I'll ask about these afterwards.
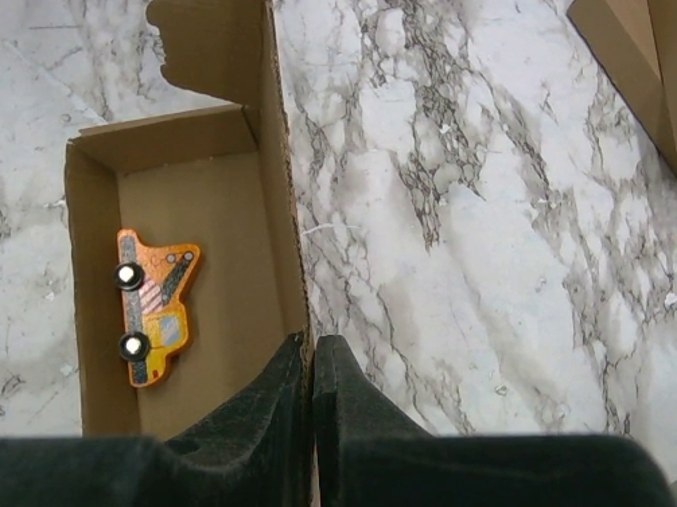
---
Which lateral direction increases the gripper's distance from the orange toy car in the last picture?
right

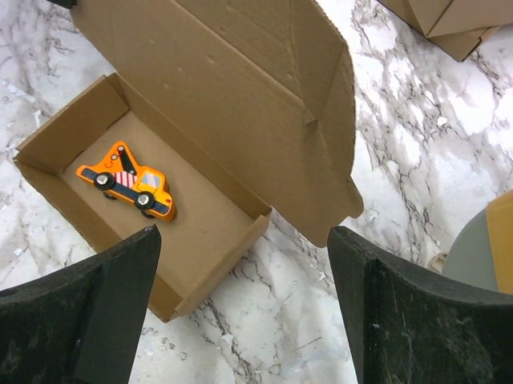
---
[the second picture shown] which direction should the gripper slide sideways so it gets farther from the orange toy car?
right

